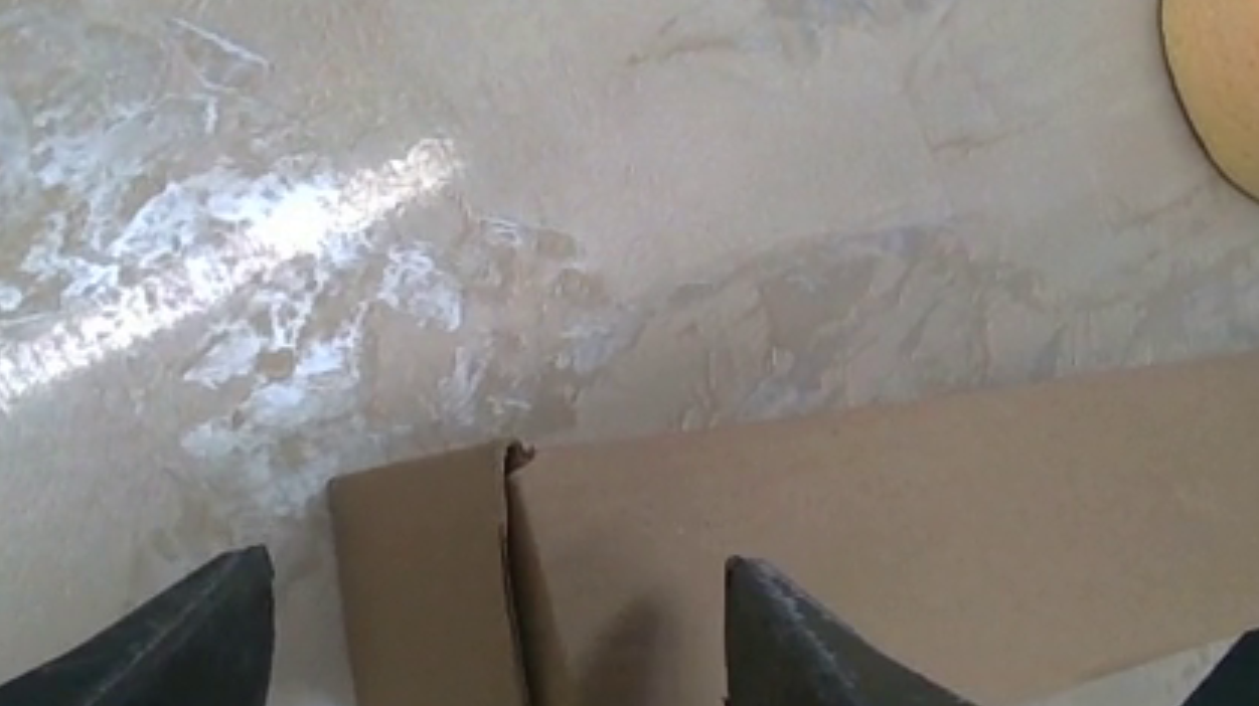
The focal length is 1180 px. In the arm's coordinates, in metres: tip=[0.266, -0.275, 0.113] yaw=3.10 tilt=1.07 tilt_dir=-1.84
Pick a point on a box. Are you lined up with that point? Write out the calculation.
Box: at (1028, 541)
Going straight down, the gripper lands at: (316, 589)
Gap right in the image ≈ 0.097 m
Gap up in the image ≈ 0.007 m
Image right, in the arm's axes = (cos(yaw), sin(yaw)) = (cos(3.10), sin(3.10)) = (-0.999, 0.042)
Image up, in the arm's axes = (-sin(yaw), cos(yaw)) = (-0.042, -0.999)
Move = gap right × image right + gap up × image up = 0.097 × (-0.999, 0.042) + 0.007 × (-0.042, -0.999) = (-0.097, -0.003) m
Target = tip + move = (0.266, -0.275) + (-0.097, -0.003) = (0.169, -0.278) m
Length of the move = √((-0.097)² + (-0.003)²) = 0.097 m
Lined up (within 0.02 m)? 0.097 ≥ 0.02, so no
